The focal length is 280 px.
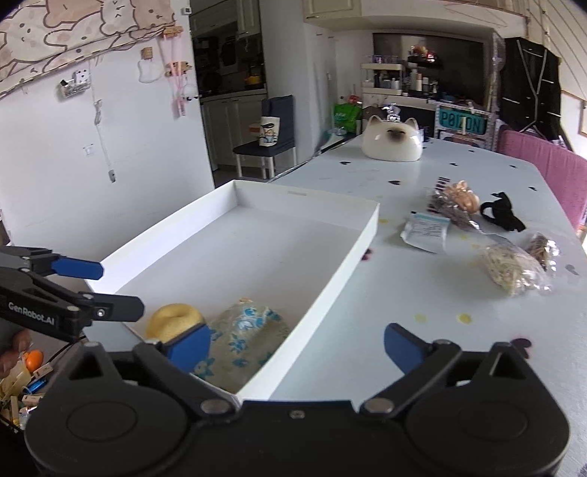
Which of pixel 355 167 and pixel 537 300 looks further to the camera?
pixel 355 167

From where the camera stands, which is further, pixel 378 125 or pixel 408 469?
pixel 378 125

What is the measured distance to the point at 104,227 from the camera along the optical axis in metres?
1.08

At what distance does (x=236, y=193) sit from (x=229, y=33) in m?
3.14

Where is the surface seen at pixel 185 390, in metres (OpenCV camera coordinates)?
(-0.027, 0.038, 0.059)

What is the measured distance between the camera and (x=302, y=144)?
7.820ft

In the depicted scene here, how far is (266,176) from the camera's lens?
8.763 ft

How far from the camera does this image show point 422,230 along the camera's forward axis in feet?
1.32

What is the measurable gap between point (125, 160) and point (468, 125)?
2.08 meters

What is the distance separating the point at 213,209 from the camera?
0.47 m

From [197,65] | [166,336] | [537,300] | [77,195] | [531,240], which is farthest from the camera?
[197,65]

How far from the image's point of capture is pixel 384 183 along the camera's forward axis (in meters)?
0.58

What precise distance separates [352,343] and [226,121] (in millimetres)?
2912

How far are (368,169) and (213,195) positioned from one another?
393mm

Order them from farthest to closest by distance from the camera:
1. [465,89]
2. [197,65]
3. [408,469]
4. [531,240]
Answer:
1. [197,65]
2. [465,89]
3. [531,240]
4. [408,469]

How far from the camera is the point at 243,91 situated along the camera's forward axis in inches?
95.01

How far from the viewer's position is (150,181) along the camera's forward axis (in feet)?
4.09

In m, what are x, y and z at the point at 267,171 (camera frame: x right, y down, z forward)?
(-0.251, -0.656, 2.677)

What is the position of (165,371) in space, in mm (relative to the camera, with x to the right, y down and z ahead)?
(-37, 37, 66)

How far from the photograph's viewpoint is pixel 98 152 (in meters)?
0.97

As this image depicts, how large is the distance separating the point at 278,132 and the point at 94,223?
1538mm

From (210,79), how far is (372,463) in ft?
12.06
